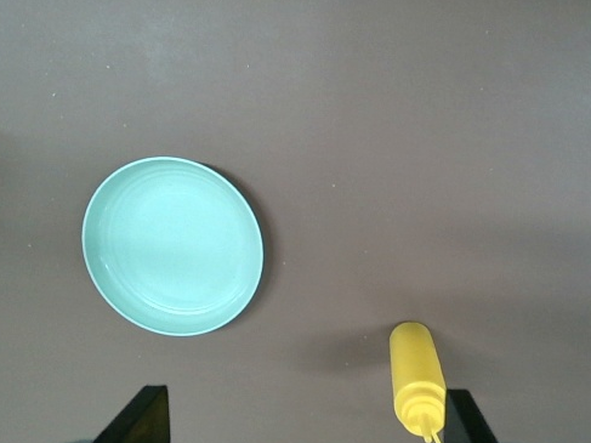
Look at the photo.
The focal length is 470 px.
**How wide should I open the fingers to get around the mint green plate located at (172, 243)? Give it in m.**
0.197 meters

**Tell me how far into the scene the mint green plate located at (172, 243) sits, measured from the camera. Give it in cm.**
51.8 centimeters

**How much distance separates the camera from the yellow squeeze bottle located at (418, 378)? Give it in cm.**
37.2 centimeters

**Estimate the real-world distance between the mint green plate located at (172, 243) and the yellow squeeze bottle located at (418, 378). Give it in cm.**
30.5 centimeters

